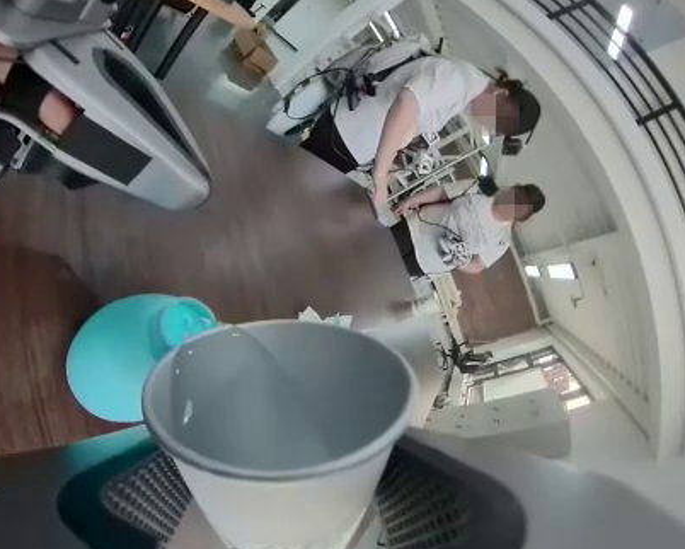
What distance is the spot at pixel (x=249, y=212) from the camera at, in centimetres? approx. 36.7 centimetres
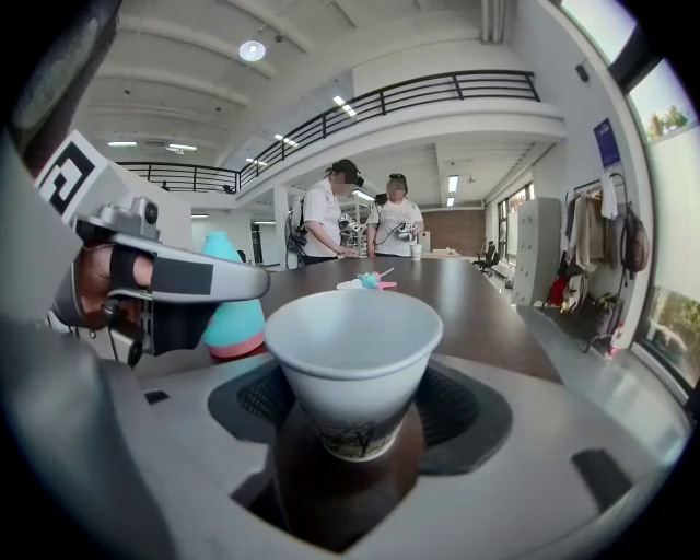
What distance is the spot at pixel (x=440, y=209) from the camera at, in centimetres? approx. 529.7 centimetres
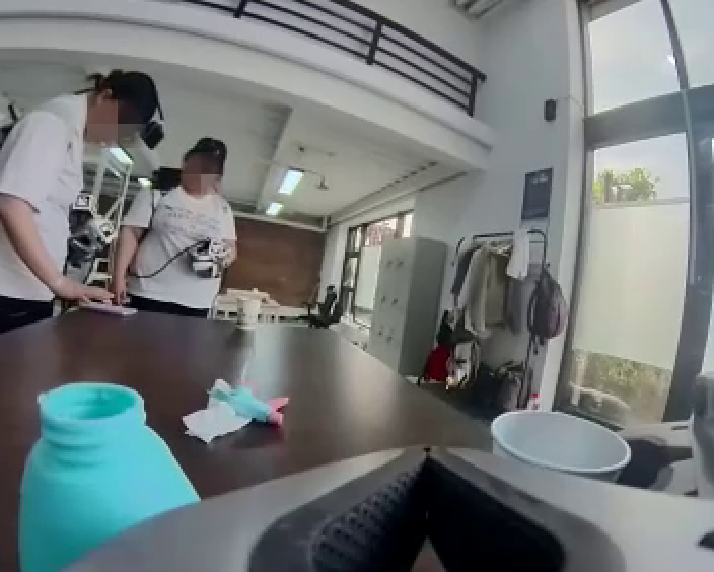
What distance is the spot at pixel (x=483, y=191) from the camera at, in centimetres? approx. 282.8 centimetres
